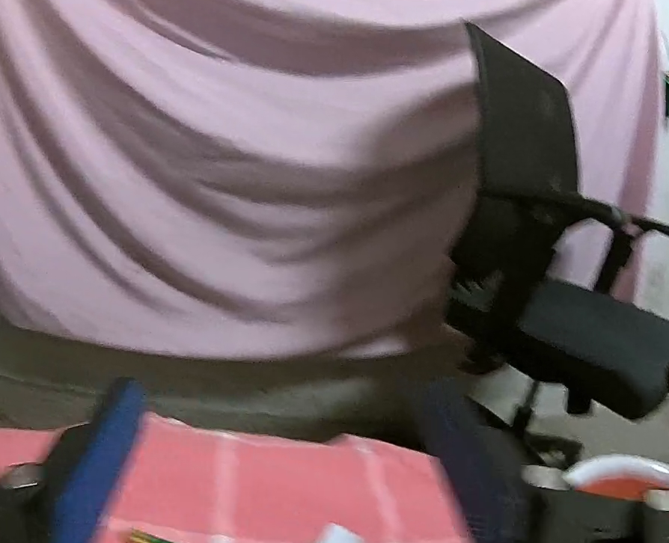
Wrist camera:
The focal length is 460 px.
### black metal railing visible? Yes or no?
No.

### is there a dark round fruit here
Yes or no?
No.

### Find a pink sheet. Give the pixel, then the depth in mm. Answer "None" if you can't see it.
column 276, row 149, 878mm

